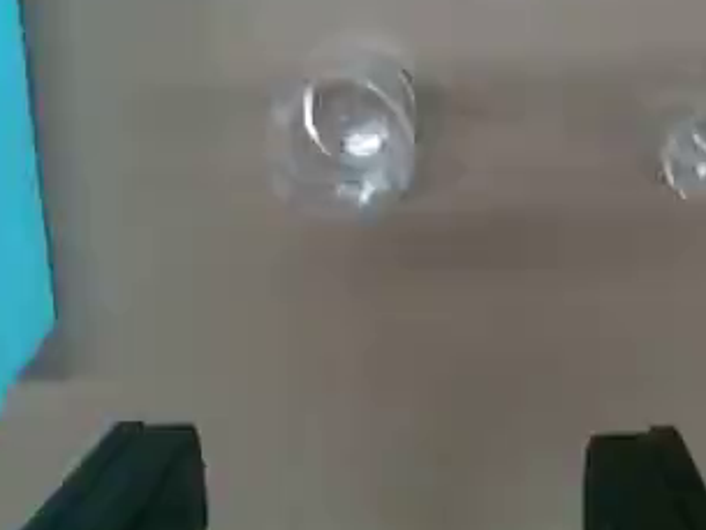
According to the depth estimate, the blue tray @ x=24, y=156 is 22.5 inches from the camera.
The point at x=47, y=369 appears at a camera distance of 25.6 inches.
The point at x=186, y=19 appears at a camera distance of 21.5 inches.
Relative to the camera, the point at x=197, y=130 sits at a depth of 22.5 inches.
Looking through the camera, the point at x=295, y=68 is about 21.6 inches away.
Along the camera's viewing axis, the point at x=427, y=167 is 22.1 inches out.
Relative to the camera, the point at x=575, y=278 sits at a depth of 22.7 inches.
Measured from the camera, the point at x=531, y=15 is 20.4 inches away.
